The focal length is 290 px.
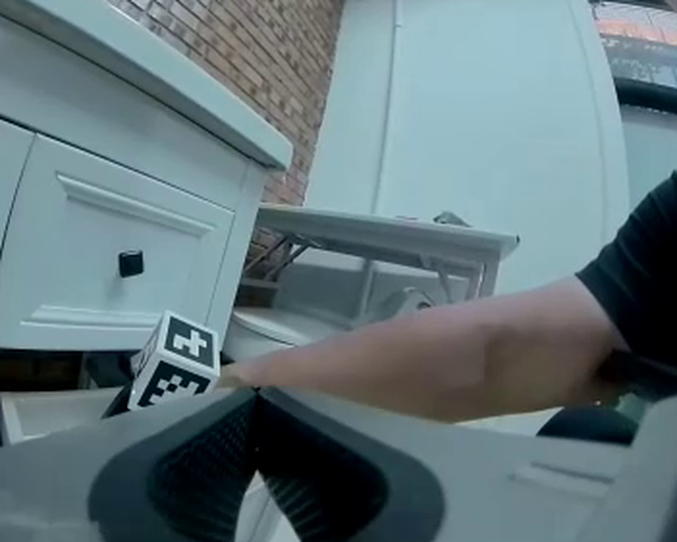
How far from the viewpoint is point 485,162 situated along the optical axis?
1089mm

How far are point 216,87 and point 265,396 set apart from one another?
13.99 inches

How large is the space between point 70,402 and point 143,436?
380 mm

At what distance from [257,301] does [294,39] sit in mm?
1152

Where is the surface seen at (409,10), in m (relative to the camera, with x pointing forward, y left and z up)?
(1.225, -0.471, 1.306)

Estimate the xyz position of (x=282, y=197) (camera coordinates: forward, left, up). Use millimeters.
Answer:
(1197, 228, 311)

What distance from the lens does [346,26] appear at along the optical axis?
1.34 meters

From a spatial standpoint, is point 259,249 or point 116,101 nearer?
point 116,101

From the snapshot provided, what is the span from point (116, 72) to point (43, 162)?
5.00 inches

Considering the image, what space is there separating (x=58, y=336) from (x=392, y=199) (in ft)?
3.82

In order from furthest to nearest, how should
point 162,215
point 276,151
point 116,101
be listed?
point 276,151 > point 162,215 > point 116,101

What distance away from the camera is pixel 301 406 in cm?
9.6

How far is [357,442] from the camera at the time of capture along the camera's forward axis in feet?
0.24

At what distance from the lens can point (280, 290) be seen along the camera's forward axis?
1.21 meters

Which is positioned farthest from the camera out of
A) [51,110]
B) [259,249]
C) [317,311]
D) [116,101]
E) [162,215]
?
[317,311]

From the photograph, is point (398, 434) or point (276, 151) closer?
point (398, 434)

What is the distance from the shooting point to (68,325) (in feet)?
0.75

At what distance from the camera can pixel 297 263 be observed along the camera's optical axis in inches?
49.01

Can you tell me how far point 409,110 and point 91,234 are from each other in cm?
130.7

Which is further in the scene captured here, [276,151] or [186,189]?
[276,151]

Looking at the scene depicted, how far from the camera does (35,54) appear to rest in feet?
0.41

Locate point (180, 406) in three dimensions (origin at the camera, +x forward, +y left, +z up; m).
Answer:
(0.082, 0.048, -0.046)

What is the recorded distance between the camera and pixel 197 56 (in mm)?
676
